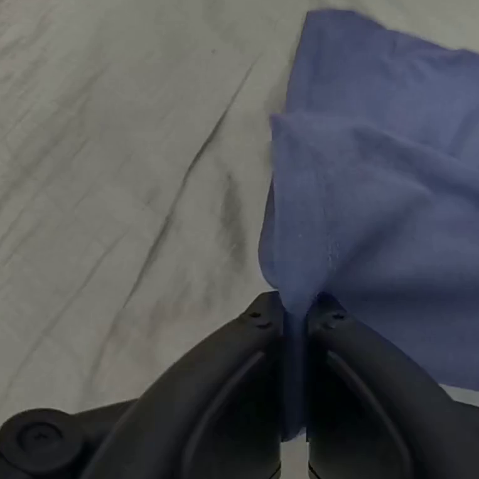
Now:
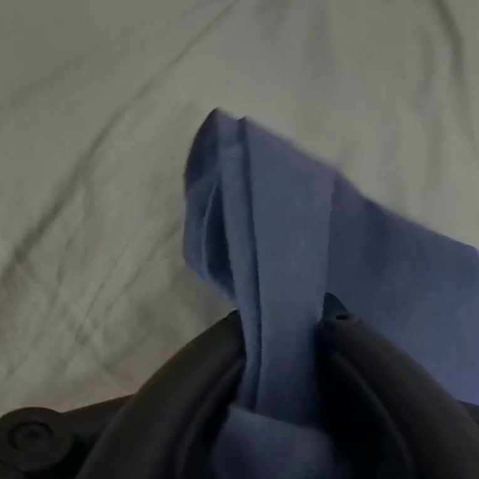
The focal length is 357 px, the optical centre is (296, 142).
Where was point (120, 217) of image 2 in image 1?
hidden
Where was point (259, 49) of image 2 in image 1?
[213, 245]
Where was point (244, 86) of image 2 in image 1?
[203, 292]
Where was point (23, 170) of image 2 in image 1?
[58, 394]
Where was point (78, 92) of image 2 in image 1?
[76, 331]
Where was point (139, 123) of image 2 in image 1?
[125, 349]
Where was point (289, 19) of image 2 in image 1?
[240, 193]
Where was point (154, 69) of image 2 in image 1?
[126, 297]
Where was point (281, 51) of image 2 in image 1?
[235, 239]
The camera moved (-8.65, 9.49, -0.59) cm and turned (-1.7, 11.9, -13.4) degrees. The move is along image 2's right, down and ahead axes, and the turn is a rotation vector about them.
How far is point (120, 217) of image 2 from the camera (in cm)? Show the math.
Same point in image 1: hidden, so can't triangulate
Estimated depth ≈ 13.4 cm
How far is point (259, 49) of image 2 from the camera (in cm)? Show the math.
Same point in image 1: (213, 245)
Lens distortion: too large to triangulate
Estimated depth ≈ 20.6 cm
